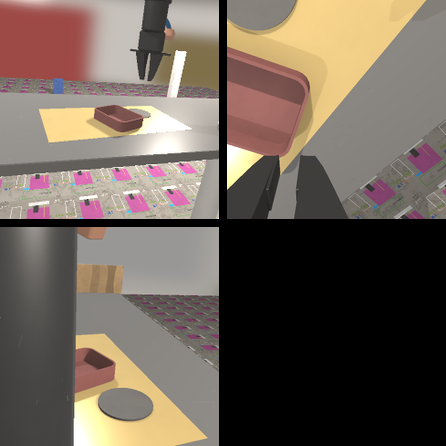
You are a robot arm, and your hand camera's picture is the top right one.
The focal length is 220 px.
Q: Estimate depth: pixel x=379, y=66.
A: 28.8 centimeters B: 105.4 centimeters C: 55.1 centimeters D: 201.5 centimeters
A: A
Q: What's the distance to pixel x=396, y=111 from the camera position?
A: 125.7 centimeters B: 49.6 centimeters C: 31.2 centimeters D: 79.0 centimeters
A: C
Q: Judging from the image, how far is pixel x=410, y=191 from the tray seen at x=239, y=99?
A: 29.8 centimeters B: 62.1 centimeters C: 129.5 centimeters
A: C
